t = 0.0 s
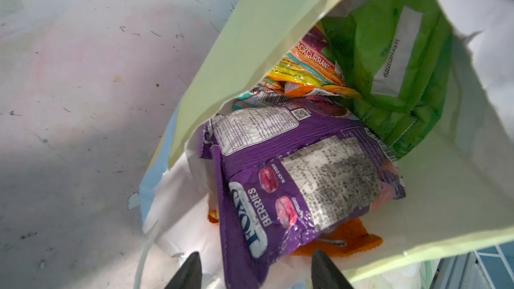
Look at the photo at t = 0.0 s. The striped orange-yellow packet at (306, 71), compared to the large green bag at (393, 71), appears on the left side in the image.
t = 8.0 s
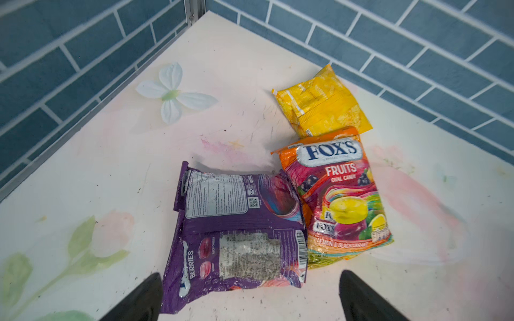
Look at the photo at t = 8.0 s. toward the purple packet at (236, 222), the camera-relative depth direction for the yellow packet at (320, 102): closer
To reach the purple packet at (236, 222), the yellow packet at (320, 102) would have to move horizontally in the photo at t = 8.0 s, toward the left.
